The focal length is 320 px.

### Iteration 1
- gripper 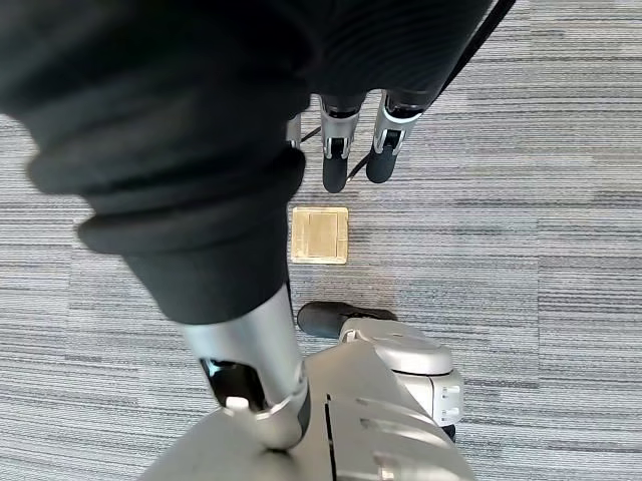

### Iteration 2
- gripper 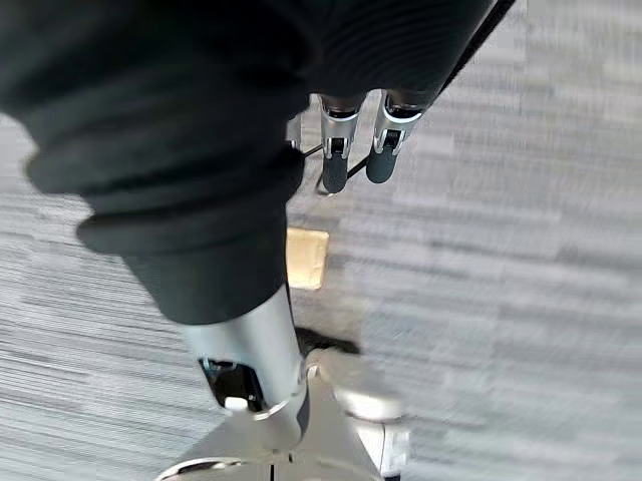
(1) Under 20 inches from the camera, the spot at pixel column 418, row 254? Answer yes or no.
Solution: no
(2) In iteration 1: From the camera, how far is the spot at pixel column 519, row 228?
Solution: The depth is 22.9 inches.
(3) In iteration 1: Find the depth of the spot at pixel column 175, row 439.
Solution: Its depth is about 25.0 inches.
